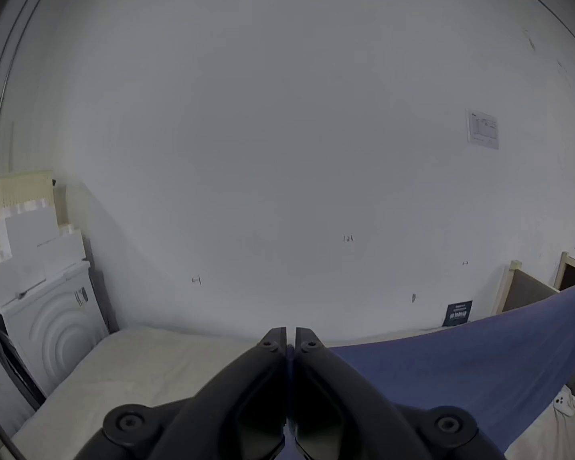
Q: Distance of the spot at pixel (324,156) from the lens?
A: Maybe 79.4 cm.
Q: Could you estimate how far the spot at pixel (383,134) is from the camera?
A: About 76.1 cm.
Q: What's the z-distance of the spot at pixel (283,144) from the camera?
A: Estimated at 79.1 cm.
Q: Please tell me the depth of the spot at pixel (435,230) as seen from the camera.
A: Somewhere near 83.3 cm.
